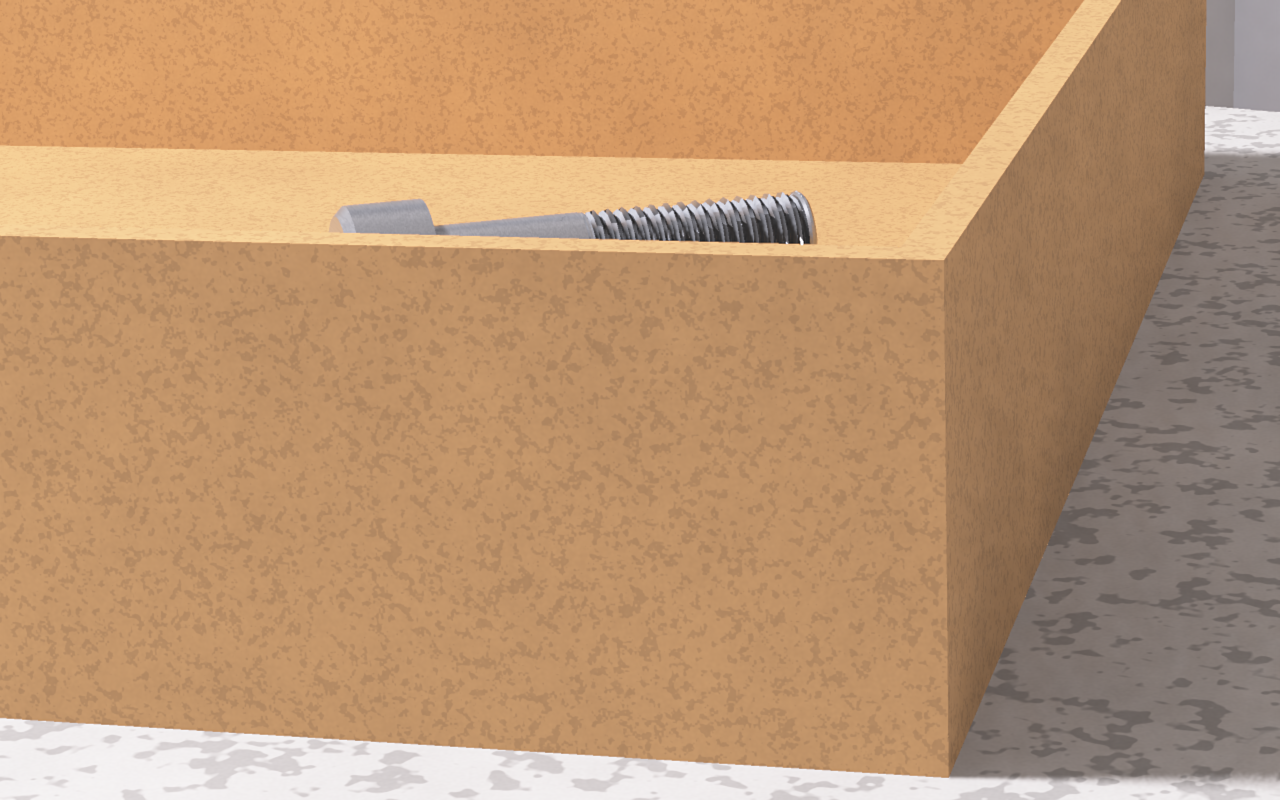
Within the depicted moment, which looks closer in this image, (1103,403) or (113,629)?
(113,629)

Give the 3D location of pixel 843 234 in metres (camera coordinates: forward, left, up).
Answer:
(0.791, -0.047, 0.038)

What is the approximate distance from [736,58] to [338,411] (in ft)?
1.295

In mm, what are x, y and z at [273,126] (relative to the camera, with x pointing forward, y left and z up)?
(904, 97, 72)

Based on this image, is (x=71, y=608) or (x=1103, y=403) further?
(x=1103, y=403)

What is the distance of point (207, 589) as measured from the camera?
0.502 metres

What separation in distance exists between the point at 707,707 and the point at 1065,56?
16.9cm

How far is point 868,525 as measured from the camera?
0.474 m

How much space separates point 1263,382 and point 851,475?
0.719 feet

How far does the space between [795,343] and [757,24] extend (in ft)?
1.326

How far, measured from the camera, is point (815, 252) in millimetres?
468

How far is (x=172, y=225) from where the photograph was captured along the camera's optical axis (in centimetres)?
82.3

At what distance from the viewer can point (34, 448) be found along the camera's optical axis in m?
0.503

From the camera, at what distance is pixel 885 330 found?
466 mm

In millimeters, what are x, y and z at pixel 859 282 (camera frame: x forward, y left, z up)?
(465, -30, 16)

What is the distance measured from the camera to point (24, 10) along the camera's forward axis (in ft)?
2.992

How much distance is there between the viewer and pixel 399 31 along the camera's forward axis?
0.888 meters

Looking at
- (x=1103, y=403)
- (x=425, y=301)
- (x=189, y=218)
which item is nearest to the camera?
(x=425, y=301)

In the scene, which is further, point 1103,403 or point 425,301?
point 1103,403

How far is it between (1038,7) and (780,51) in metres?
0.066

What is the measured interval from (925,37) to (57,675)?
0.399 m

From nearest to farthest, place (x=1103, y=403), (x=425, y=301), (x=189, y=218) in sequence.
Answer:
(x=425, y=301) → (x=1103, y=403) → (x=189, y=218)

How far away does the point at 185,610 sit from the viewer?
1.653 ft
